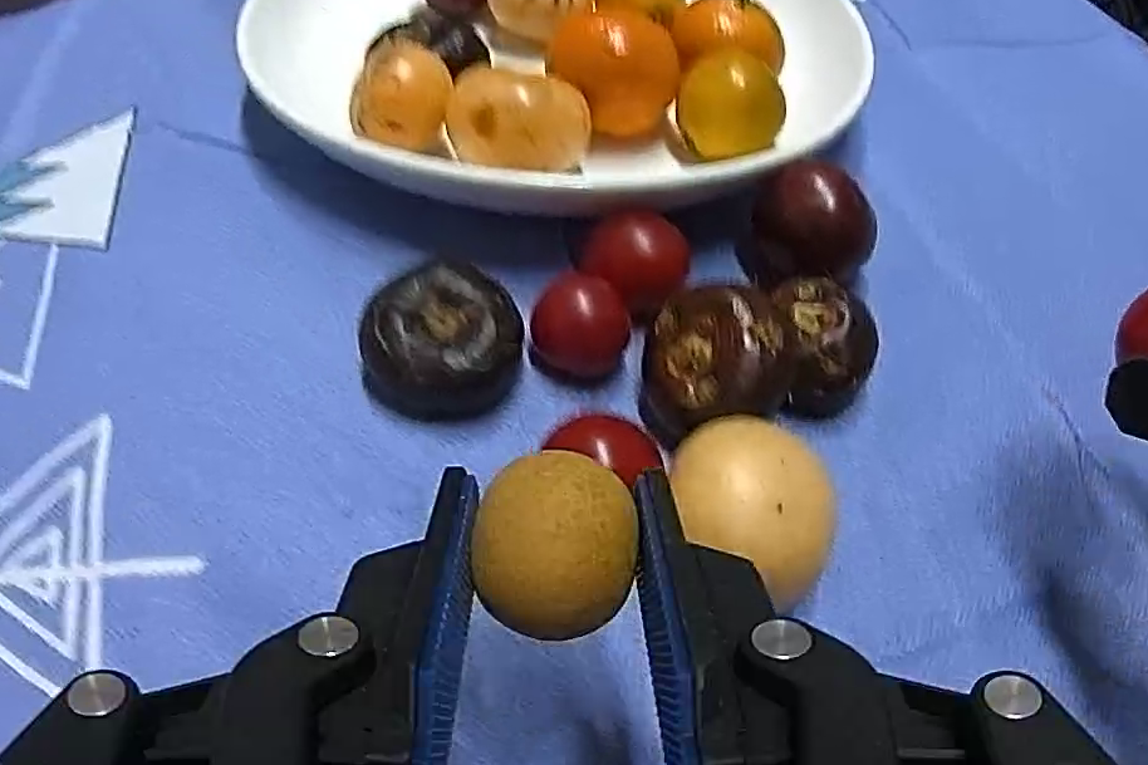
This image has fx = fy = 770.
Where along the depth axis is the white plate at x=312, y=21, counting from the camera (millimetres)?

The camera is separated from the white plate at x=312, y=21 by 314 millimetres.

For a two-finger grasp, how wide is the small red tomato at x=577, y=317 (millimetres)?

A gripper closing on the small red tomato at x=577, y=317 needs an opening of about 26 millimetres.

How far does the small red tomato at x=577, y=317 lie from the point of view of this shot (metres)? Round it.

The small red tomato at x=577, y=317 sits 0.20 metres from the camera.

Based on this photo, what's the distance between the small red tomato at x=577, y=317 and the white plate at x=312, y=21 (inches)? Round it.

The white plate at x=312, y=21 lies at a distance from the small red tomato at x=577, y=317 of about 8 inches.

